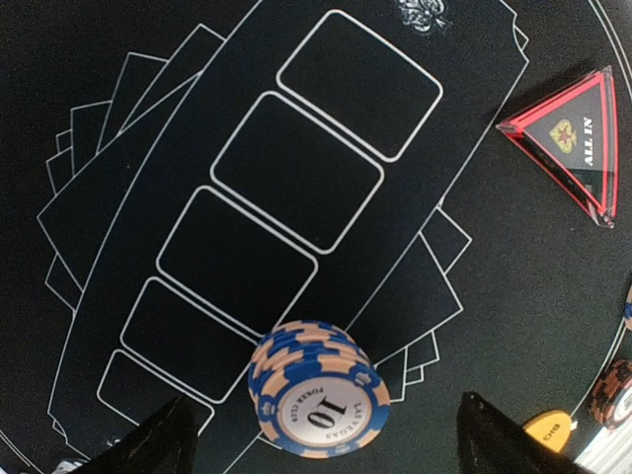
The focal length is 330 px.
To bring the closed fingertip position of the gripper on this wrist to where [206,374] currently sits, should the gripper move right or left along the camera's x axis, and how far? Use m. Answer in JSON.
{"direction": "left", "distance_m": 0.043}

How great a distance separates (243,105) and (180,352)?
8.6cm

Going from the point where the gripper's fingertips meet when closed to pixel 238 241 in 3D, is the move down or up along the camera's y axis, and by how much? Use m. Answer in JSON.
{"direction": "up", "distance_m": 0.054}

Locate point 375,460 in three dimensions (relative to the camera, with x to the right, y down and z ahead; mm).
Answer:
(24, 96, 125)

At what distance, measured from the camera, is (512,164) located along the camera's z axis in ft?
0.338

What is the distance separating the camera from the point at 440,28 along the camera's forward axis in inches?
3.62

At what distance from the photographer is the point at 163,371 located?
10.9 centimetres

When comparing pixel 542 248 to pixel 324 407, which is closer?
pixel 324 407

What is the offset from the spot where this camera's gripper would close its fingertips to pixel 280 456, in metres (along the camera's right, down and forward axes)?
(-0.018, 0.037, 0.028)

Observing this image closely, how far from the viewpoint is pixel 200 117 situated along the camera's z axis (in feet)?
0.305

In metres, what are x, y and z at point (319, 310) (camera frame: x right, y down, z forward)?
(-0.001, 0.022, 0.108)

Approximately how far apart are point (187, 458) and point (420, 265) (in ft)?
0.323

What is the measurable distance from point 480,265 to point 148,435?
11.6cm

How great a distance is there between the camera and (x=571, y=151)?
0.098 m

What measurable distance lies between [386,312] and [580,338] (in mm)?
104

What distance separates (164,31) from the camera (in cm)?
8.6

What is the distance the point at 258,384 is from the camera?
9.3cm

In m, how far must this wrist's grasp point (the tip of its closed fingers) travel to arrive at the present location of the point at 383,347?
0.033

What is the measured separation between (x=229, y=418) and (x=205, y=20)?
0.143 meters

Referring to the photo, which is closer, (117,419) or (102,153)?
(102,153)

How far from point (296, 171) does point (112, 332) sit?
89 millimetres

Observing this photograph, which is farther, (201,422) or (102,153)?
(201,422)

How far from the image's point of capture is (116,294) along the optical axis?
102 mm

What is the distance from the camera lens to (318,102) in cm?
9.5

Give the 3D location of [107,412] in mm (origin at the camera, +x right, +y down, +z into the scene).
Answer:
(-93, 73, 111)
